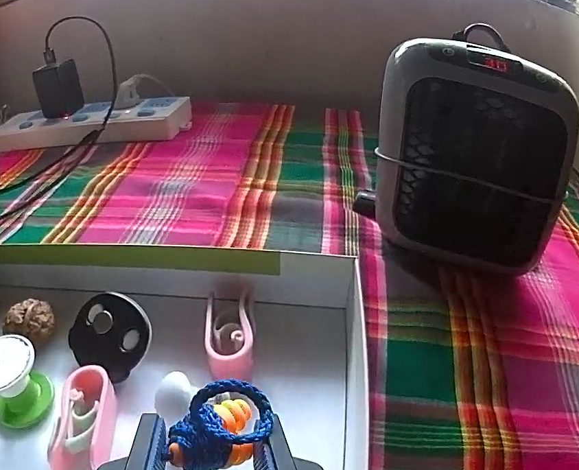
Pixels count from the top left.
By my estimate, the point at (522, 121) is 195mm from the camera.
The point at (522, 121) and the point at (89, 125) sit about 399mm from each other.
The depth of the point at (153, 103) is 444mm.
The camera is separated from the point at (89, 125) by 409mm.
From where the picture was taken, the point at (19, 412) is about 150mm away.
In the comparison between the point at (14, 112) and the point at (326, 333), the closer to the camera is the point at (326, 333).
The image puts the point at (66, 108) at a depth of 431mm.
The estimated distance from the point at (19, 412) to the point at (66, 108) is 389mm.
